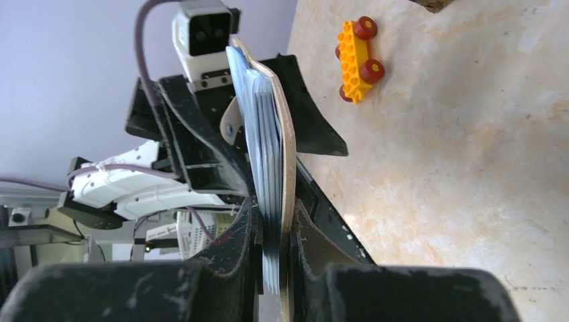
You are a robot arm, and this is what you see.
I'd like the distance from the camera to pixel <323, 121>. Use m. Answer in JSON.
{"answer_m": 0.261}
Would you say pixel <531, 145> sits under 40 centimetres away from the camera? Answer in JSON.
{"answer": true}
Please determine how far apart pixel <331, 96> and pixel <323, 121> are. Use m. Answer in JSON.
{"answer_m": 0.217}
